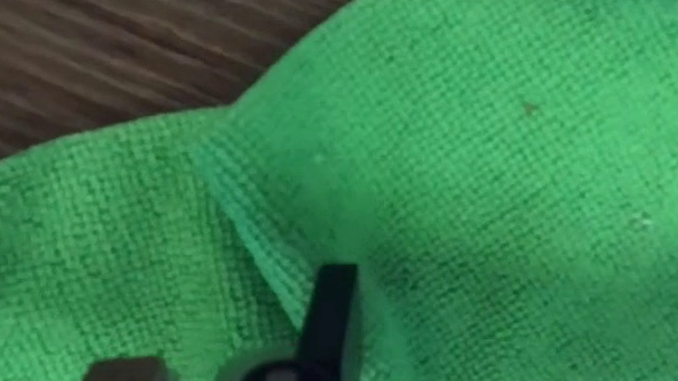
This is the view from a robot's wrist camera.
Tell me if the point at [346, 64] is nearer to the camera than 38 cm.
yes
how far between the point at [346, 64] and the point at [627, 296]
~77 mm
